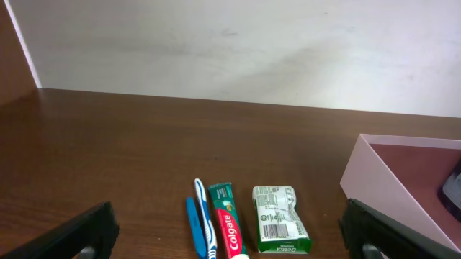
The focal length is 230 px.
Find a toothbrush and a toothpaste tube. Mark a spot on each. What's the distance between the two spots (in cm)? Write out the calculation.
Toothbrush: at (210, 234), depth ≈ 26.3 cm
Toothpaste tube: at (220, 190), depth ≈ 32.8 cm
Offset in the image plane ≈ 3.5 cm
Depth offset = 32.8 − 26.3 = 6.5 cm
Distance = √(offset in the image plane² + depth offset²) = √(3.5² + 6.5²) = 7.4 cm
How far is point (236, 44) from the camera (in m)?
0.563
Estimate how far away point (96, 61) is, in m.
0.606
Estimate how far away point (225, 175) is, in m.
0.373
